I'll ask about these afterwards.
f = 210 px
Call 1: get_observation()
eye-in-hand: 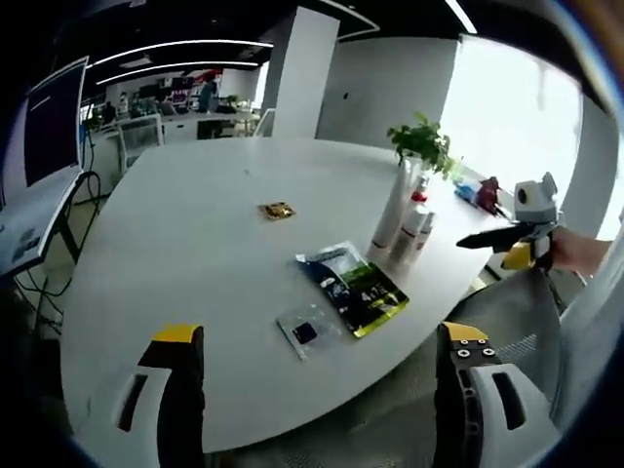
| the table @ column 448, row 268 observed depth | 0.38 metres |
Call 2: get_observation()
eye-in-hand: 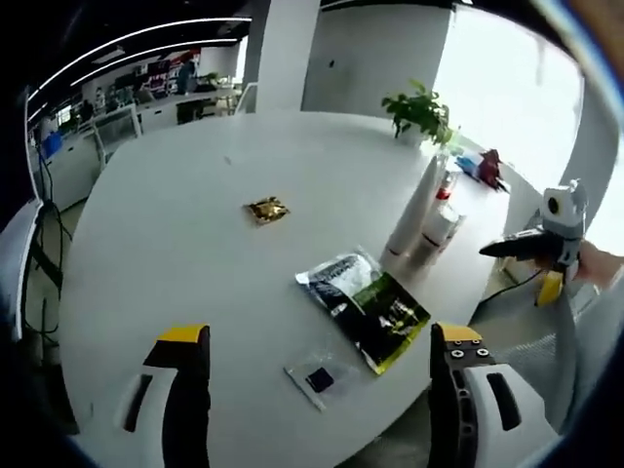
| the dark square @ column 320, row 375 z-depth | 0.18 metres |
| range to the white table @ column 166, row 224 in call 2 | 0.29 metres |
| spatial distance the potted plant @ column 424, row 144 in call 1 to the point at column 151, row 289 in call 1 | 1.17 metres |
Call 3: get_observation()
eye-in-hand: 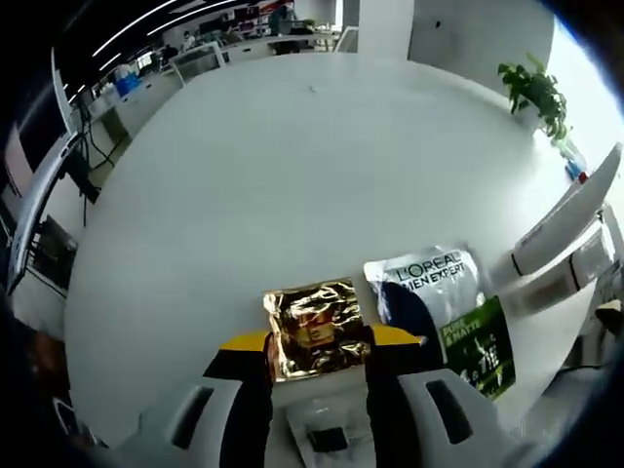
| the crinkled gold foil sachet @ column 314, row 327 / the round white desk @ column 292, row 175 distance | 0.15 metres |
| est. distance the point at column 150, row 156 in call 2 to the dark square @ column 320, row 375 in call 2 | 0.74 metres |
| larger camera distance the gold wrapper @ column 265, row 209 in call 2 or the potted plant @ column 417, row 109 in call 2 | The potted plant |
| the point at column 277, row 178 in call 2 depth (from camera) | 0.44 metres |
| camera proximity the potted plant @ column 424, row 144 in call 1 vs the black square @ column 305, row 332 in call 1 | The black square |
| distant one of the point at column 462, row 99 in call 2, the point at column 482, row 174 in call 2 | The point at column 462, row 99 in call 2 |
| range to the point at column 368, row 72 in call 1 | 2.47 metres |
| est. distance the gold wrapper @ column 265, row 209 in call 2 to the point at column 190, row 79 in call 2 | 3.67 metres |
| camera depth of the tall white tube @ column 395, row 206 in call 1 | 0.30 metres |
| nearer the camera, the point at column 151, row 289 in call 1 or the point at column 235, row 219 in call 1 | The point at column 151, row 289 in call 1 |
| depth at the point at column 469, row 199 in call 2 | 0.59 metres |
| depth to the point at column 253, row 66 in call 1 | 4.00 metres |
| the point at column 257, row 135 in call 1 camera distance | 1.82 metres |
